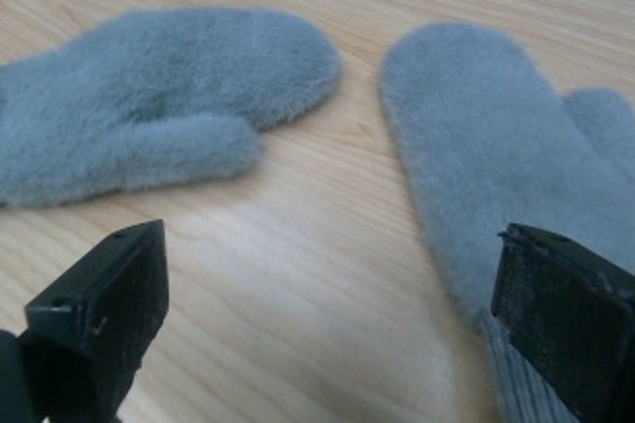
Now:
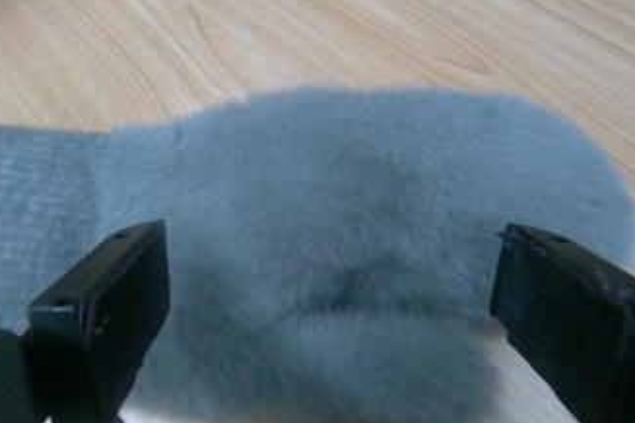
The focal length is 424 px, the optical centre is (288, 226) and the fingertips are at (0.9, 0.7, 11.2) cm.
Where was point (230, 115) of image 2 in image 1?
[83, 36]
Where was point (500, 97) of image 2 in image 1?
[250, 8]
